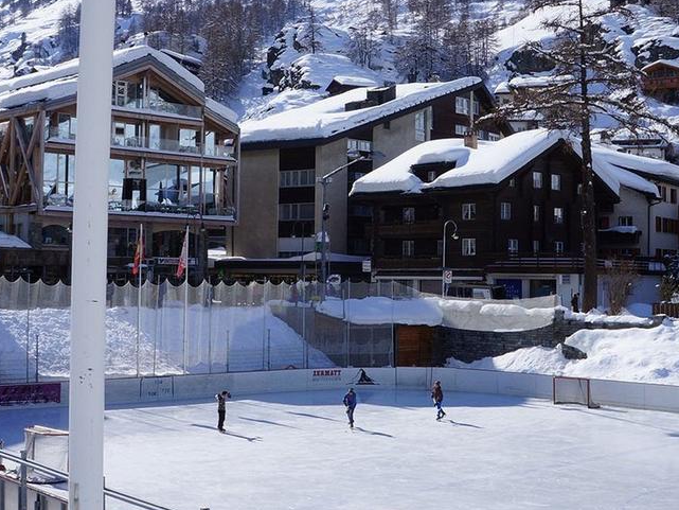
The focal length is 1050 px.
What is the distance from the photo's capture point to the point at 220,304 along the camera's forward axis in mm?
49893

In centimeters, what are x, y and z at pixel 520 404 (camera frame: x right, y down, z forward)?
(744, 611, 4343)

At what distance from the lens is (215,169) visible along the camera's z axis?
229ft

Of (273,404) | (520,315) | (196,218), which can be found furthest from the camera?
(196,218)

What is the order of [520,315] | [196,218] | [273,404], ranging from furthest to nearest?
[196,218] > [520,315] > [273,404]

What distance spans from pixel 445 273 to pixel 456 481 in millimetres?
29612

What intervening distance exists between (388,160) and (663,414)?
4109cm

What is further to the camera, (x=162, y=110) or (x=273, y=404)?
(x=162, y=110)

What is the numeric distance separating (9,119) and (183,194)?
11.5 metres

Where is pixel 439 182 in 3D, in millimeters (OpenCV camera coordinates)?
(6206, -4505, 65406)

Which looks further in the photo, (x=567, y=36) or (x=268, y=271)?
(x=268, y=271)

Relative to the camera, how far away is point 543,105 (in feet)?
170

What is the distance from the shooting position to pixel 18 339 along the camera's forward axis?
43954 mm

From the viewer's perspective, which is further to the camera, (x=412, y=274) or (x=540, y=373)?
(x=412, y=274)

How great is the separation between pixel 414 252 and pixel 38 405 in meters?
32.6

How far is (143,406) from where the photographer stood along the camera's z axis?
41.5 m

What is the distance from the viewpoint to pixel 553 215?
69.6 m

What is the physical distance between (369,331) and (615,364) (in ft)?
41.2

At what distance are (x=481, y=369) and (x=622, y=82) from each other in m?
15.8

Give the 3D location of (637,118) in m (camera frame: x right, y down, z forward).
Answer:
(14.70, -6.76, 51.46)

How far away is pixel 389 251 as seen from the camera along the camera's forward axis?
2724 inches

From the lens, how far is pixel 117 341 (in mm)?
47420

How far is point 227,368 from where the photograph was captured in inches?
1922
